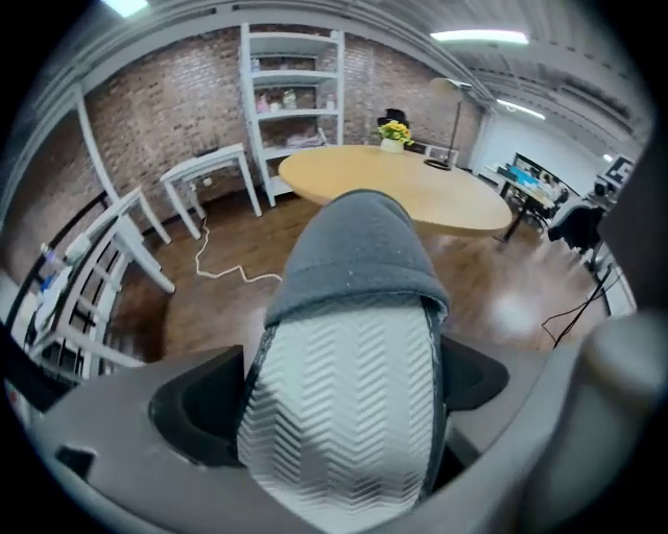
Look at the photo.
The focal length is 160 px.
Could you tell me how far apart point 425,196 and point 286,243 really are in inches? Reply in plain English.

That's roughly 50 inches.

Could you tell me how far apart point 220,290 and point 323,145 really are in inches? Reply in plain English.

That's roughly 78 inches.

Could you tell me how far apart point 268,281 and point 268,232 really are in inches? Reply in plain English.

That's roughly 26 inches.

Which is closer: point 323,145, point 230,271? Reply in plain English.

It's point 230,271.

From the camera, how far is point 268,281 in inches? Reply in plain English.

45 inches or so.

which is nearer, point 220,290 or point 425,196
Reply in plain English.

Point 425,196 is closer to the camera.

Does point 286,243 lie beyond 30 inches of the camera?

Yes

